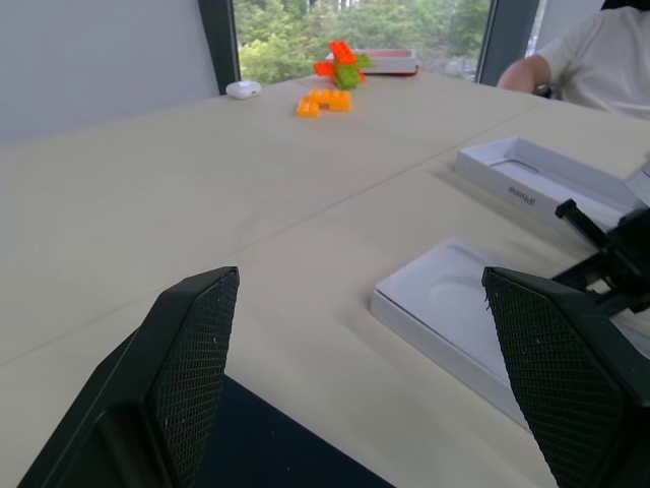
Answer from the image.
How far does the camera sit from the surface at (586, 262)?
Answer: around 24.2 centimeters
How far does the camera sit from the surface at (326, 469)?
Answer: around 17.4 centimeters
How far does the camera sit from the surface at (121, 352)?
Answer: around 6.4 centimeters
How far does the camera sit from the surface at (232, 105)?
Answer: around 64.5 centimeters
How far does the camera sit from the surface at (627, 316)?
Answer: around 24.7 centimeters
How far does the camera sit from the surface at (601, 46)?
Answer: around 91.4 centimeters
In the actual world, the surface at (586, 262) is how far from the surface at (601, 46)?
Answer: around 95.2 centimeters
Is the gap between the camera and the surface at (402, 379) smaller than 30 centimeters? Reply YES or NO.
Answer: YES
